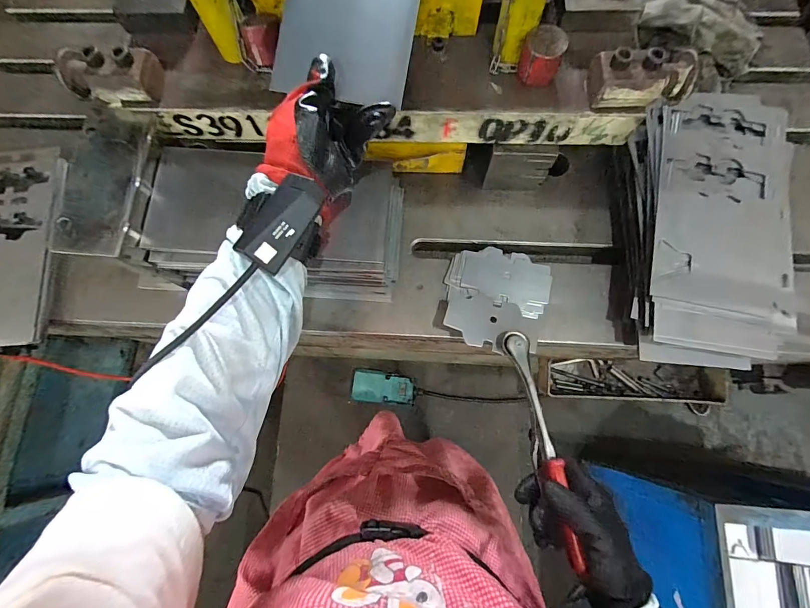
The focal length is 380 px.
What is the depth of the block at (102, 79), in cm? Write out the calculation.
Opposite edges: (55, 72), (165, 74)
Physical span ≈ 11.3 cm
Span in pixels = √((165 − 55)² + (74 − 72)²) = 110 px
Distance = focal length × physical span / span in pixels = 380 × 11.3 / 110 = 39.0 cm
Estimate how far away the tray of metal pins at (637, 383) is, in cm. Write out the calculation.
Opposite edges: (547, 373), (727, 395)
Physical span ≈ 32.8 cm
Span in pixels = √((727 − 547)² + (395 − 373)²) = 181 px
Distance = focal length × physical span / span in pixels = 380 × 32.8 / 181 = 68.9 cm
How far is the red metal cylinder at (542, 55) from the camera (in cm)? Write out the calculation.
Opposite edges: (553, 25), (528, 86)
Physical span ≈ 6.5 cm
Span in pixels = √((553 − 528)² + (86 − 25)²) = 66 px
Distance = focal length × physical span / span in pixels = 380 × 6.5 / 66 = 37.4 cm
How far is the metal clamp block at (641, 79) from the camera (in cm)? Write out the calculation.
Opposite edges: (586, 78), (696, 78)
Physical span ≈ 10.6 cm
Span in pixels = 696 − 586 = 110 px
Distance = focal length × physical span / span in pixels = 380 × 10.6 / 110 = 36.6 cm
